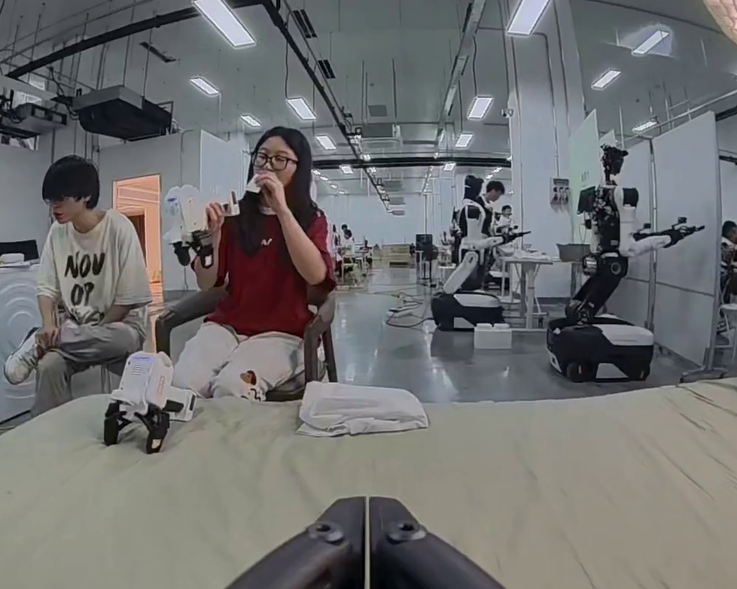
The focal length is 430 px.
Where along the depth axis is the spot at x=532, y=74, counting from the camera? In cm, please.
around 540.9 cm
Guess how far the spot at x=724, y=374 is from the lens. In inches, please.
around 86.1 in
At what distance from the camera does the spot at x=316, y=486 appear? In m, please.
around 0.608 m
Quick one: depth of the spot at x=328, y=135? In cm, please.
around 772.2 cm
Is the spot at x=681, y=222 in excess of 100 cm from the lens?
yes
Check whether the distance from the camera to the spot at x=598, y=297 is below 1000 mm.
no
